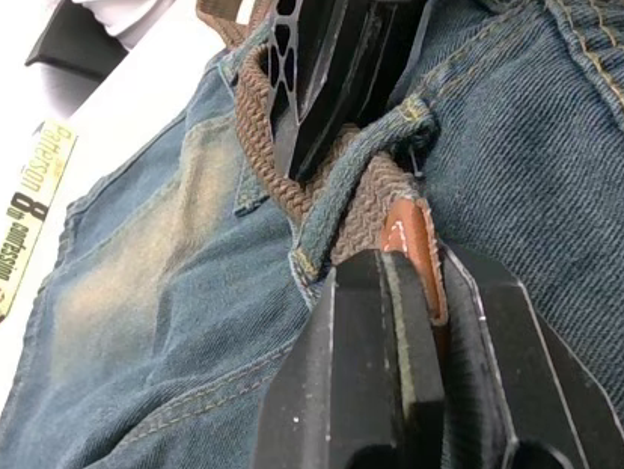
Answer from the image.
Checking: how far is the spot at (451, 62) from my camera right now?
~0.15 m
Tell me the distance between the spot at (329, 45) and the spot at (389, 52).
~0.02 m
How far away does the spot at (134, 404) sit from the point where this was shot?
~0.22 m
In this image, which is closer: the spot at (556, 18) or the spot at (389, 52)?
the spot at (556, 18)
